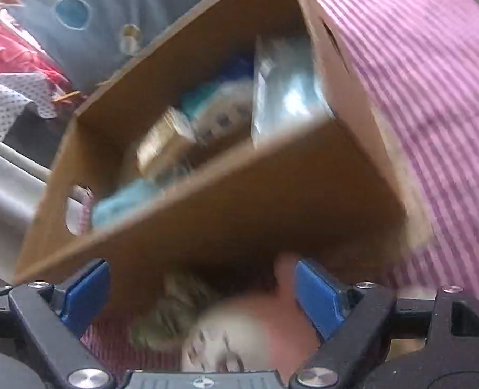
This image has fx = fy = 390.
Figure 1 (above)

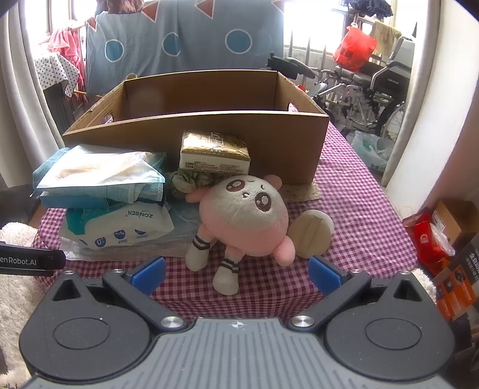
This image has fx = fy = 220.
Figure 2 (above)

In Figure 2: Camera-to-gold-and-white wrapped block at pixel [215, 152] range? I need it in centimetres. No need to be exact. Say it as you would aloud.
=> Twenty-two centimetres.
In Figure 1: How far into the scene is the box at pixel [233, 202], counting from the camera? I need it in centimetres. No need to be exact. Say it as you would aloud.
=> Twenty-three centimetres.
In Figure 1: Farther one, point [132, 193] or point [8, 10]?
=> Point [8, 10].
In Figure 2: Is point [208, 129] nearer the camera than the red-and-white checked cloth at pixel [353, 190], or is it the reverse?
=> Point [208, 129].
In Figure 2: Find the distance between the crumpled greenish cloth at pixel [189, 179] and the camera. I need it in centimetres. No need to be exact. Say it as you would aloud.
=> Twenty-four centimetres.
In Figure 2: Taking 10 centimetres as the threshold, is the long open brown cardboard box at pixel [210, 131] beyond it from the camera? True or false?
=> True.
